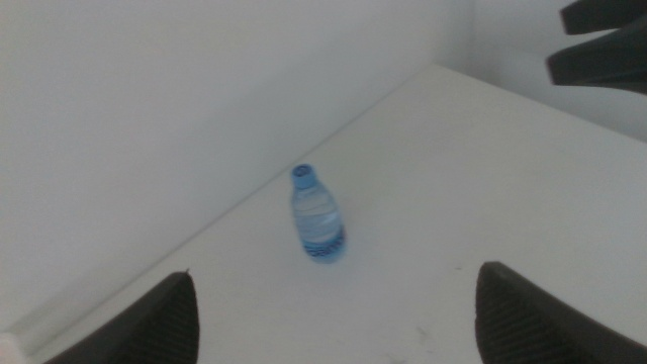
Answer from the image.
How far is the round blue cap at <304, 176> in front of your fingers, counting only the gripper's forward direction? Around 16.2 inches forward.
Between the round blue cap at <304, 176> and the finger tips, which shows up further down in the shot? In the shot, the finger tips appear further down.
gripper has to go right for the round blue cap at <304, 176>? no
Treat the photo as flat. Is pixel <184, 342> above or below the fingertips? In the photo, pixel <184, 342> is below the fingertips.
